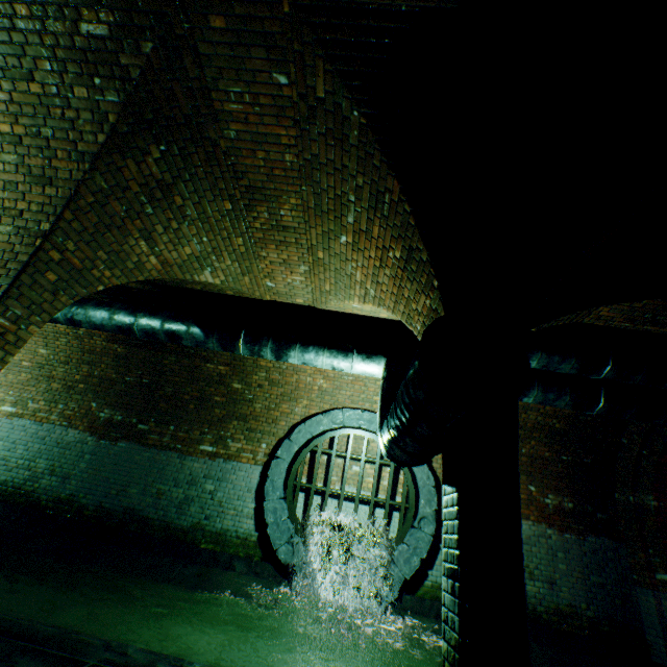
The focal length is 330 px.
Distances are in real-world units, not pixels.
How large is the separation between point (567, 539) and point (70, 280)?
30.8 feet

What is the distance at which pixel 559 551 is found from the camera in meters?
6.47

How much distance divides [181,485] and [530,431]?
24.7 ft

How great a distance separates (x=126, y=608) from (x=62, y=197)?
5493mm

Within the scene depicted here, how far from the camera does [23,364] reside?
830 centimetres

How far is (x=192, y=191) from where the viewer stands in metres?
4.07

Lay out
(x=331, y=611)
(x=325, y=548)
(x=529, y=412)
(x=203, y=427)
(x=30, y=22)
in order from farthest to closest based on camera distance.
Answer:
(x=203, y=427), (x=529, y=412), (x=325, y=548), (x=331, y=611), (x=30, y=22)

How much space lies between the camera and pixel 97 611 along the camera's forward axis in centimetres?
443

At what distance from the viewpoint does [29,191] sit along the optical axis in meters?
3.54

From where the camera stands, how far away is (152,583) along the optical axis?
219 inches

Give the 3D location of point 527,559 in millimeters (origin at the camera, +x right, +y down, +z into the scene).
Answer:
(3743, 4345, 6422)

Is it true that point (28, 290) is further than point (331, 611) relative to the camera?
No

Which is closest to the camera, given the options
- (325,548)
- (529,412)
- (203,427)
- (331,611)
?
(331,611)

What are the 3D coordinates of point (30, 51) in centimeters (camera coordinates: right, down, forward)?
(-278, -259, 306)

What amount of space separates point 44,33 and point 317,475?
7.44 meters

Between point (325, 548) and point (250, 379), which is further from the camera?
point (250, 379)

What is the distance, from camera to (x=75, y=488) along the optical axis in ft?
23.3

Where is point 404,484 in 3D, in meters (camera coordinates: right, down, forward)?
(1.42, 3.00, 6.64)

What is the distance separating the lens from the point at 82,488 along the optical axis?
7098 millimetres

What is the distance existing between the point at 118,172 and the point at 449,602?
495cm

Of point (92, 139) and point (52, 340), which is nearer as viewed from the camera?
point (92, 139)

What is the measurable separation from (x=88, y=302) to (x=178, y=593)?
5.30m

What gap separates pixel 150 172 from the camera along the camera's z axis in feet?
12.3
